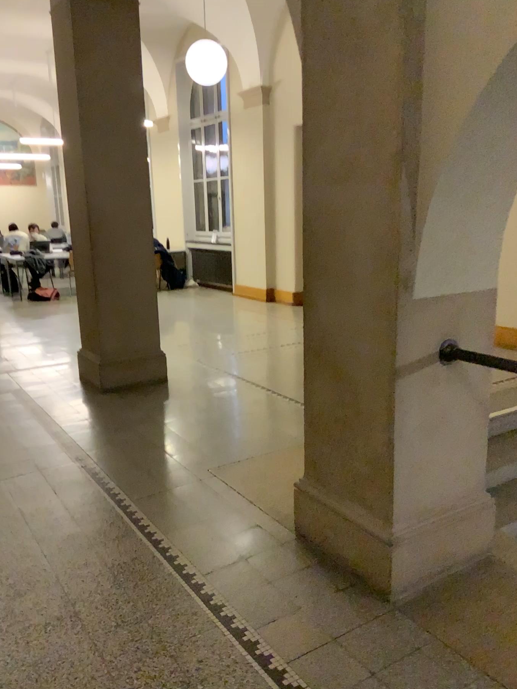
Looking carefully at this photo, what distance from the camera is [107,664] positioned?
79.3 inches

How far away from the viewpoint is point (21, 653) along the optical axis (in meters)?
2.09

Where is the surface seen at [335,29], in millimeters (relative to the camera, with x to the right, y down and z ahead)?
(274, -1131, 2184)

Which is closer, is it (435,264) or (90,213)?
(435,264)

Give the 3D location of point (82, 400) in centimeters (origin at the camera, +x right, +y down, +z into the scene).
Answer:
(-143, 45, 493)

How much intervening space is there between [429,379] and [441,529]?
633 millimetres

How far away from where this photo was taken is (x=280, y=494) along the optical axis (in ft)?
10.5

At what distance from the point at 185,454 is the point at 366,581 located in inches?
63.2

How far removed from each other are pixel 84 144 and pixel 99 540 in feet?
10.6

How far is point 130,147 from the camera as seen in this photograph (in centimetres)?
488

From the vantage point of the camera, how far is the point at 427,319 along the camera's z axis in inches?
88.0

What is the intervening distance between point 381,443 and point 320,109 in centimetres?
128

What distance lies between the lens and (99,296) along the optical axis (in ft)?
16.4

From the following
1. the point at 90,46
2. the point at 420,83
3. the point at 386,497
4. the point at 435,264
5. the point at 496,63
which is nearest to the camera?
the point at 496,63

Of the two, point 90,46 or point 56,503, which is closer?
point 56,503

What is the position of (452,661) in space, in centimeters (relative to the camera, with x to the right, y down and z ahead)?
(64, 104, 200)

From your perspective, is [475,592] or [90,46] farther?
[90,46]

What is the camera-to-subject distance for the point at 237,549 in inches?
106

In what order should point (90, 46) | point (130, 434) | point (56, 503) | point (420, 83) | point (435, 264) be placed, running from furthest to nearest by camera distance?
point (90, 46) > point (130, 434) > point (56, 503) > point (435, 264) > point (420, 83)

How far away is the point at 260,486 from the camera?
330cm

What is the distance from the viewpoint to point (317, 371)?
8.31ft

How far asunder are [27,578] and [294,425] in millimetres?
2149

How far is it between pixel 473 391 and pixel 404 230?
728mm
